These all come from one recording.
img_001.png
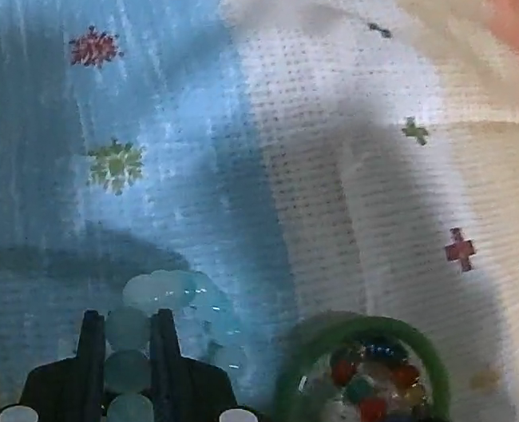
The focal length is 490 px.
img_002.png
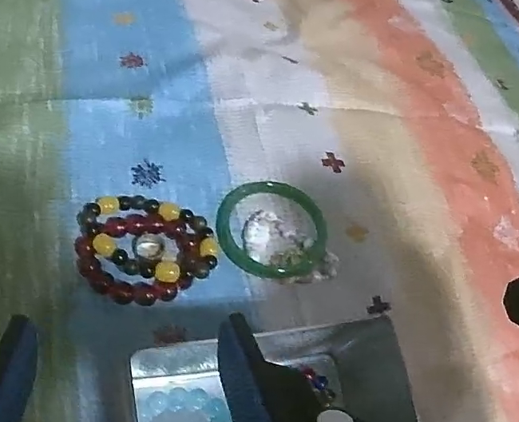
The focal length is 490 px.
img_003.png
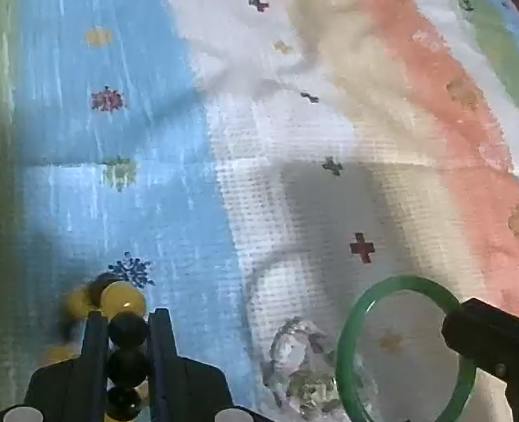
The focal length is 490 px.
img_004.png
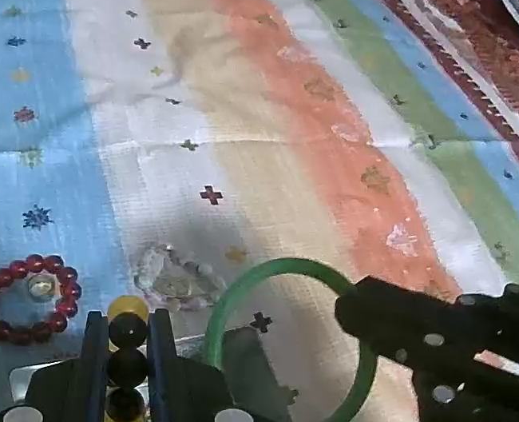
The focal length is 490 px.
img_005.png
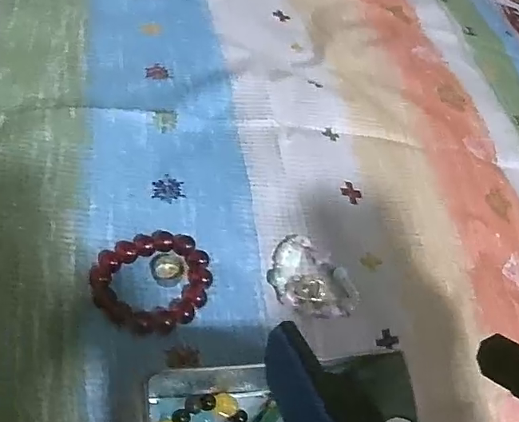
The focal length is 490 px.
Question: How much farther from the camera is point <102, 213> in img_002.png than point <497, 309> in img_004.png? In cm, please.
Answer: 12.6 cm

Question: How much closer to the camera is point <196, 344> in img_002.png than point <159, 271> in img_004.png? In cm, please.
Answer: 13.4 cm

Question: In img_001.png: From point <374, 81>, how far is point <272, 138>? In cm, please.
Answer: 6.7 cm

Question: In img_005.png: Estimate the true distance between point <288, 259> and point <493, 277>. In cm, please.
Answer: 20.9 cm

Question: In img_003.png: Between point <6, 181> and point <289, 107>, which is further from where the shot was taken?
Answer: Point <289, 107>

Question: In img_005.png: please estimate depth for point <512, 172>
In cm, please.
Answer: 50.4 cm

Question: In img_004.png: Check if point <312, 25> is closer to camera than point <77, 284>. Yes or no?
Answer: No

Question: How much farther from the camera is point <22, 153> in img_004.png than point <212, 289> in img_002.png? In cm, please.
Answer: 6.1 cm

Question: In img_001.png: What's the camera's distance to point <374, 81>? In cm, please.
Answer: 22.8 cm

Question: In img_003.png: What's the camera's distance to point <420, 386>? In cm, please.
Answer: 27.7 cm

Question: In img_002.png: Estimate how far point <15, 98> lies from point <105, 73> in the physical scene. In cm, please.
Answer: 7.7 cm

